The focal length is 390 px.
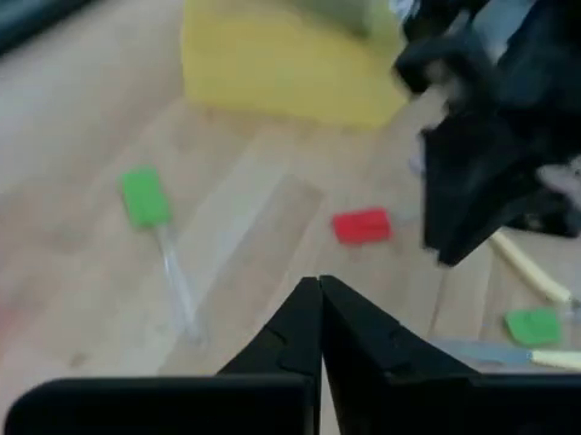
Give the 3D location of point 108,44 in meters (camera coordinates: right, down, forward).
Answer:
(-0.204, -0.195, 0.432)

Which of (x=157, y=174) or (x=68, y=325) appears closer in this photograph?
(x=68, y=325)

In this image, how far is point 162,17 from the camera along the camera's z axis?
478 millimetres

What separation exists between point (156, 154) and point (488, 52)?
288mm

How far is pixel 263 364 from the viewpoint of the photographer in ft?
0.199

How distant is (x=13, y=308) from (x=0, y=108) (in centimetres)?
19.9

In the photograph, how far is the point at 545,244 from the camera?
0.450 metres

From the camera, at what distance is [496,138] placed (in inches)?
8.76

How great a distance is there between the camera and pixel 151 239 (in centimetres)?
32.9

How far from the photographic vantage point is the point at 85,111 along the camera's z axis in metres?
0.377

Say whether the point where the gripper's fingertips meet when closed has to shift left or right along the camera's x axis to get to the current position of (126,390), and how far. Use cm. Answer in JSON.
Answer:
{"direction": "left", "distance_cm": 2.1}

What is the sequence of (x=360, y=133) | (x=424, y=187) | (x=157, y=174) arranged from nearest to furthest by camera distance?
1. (x=424, y=187)
2. (x=157, y=174)
3. (x=360, y=133)

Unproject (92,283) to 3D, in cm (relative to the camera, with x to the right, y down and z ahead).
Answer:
(-15.3, 5.1, 29.7)

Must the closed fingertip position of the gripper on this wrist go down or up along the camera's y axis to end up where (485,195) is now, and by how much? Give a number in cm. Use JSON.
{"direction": "up", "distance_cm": 3.4}

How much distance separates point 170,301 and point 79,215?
0.108m

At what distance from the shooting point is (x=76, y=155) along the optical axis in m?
0.350

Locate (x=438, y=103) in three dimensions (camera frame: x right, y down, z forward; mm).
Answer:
(200, -154, 535)

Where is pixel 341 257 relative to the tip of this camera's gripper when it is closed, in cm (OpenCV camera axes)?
(4.1, 1.8, 26.0)

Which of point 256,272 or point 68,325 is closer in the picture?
point 68,325

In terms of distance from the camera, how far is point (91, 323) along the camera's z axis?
283mm

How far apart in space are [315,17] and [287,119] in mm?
183

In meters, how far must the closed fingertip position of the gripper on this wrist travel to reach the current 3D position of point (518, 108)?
0.184

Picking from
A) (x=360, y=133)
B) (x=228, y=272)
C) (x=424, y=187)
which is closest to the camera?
(x=424, y=187)

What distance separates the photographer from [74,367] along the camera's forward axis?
0.265 metres

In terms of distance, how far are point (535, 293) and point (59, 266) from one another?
17.67 inches

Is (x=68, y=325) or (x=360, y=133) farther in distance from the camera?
(x=360, y=133)

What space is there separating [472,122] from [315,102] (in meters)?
0.222
